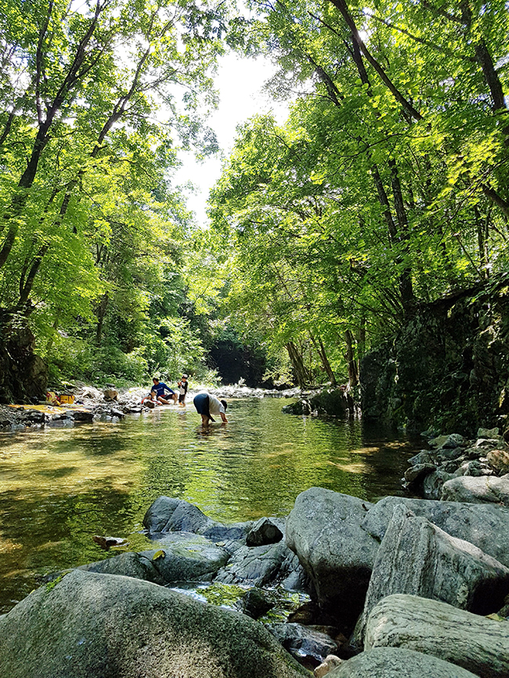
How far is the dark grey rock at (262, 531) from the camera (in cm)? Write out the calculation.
Opposite edges: (246, 535), (283, 535)
Physical size ≈ 37.8 cm
Apparent size = 283 - 246 = 37 px
Focal length ≈ 380 px
Distance = focal length × physical size / apparent size = 380 × 37.8 / 37 = 388.2 cm
